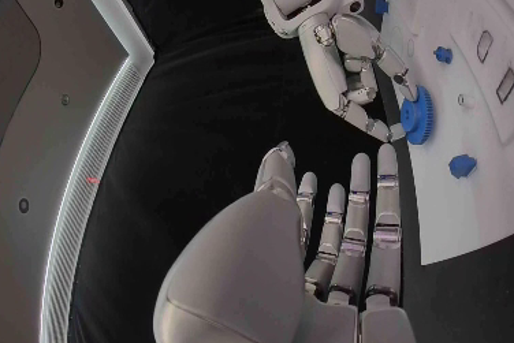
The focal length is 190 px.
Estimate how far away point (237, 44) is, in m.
1.044
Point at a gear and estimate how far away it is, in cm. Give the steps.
Location: (418, 114)
Edge pixels: (417, 90), (417, 144)
Apparent span = 144 - 90 = 54 px
Physical span ~ 5.6 cm
Depth = focal length * physical span / apparent span = 190 * 5.6 / 54 = 19.7 cm
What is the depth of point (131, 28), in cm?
111.4
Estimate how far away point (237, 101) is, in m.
0.863
